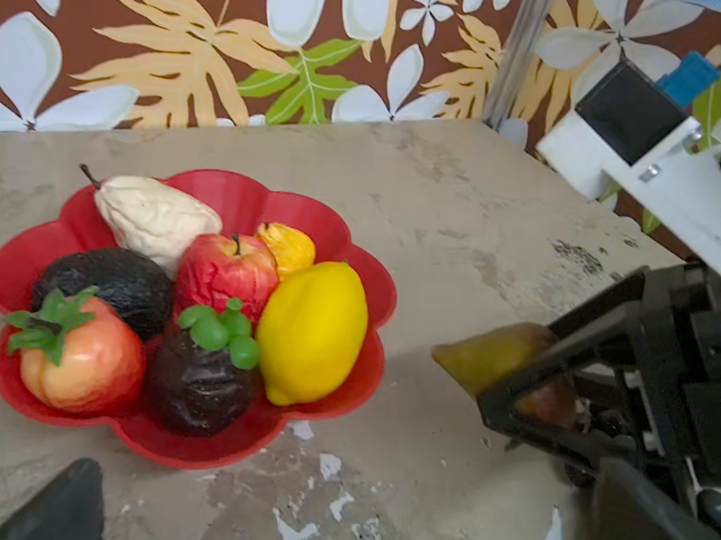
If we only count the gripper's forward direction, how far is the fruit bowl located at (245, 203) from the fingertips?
About 32.7 cm.
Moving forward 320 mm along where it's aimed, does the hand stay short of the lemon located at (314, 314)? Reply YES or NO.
NO.
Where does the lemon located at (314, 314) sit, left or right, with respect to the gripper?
Left.
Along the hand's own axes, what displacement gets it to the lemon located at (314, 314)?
1.7 cm left; 9.3 cm down; 17.2 cm forward.
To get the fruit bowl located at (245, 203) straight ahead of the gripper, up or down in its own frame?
Down.
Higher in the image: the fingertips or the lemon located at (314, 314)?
The lemon located at (314, 314).
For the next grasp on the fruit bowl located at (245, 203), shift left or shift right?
Left.
